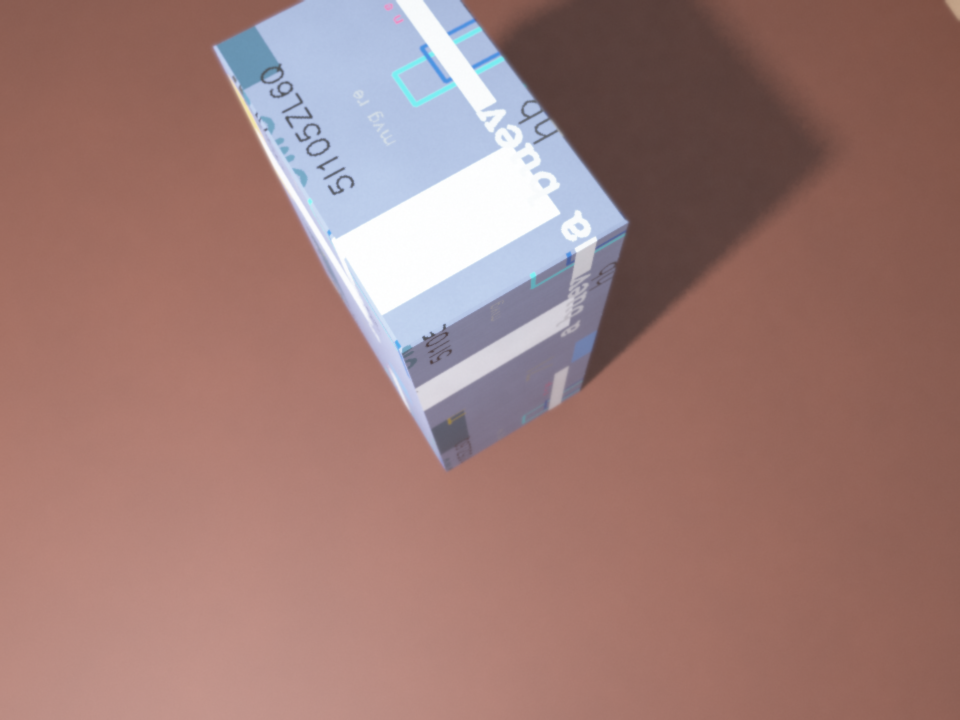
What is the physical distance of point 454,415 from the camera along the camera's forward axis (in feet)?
0.894

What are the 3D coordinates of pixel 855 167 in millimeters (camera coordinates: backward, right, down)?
(-381, 173, -89)

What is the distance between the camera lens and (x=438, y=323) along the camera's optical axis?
199 mm

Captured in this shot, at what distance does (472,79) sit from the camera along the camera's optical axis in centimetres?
22.1

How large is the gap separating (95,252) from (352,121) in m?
0.217

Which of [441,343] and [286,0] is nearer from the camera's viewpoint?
[441,343]

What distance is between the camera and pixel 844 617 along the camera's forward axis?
1.049ft

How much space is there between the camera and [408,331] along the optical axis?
0.199m

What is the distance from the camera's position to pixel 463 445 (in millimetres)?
317

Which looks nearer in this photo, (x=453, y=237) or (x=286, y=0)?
(x=453, y=237)

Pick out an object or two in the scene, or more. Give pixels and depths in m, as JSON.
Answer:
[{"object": "box", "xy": [435, 206], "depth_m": 0.209}]

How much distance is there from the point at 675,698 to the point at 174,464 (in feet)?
0.726

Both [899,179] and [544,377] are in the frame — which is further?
[899,179]

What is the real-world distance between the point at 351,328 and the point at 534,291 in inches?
6.60

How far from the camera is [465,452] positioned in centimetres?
32.9

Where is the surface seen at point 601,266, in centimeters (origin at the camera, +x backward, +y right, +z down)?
(-22.5, 3.3, -2.5)

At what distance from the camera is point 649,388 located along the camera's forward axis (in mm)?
351

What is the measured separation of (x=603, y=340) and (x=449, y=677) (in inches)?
5.95
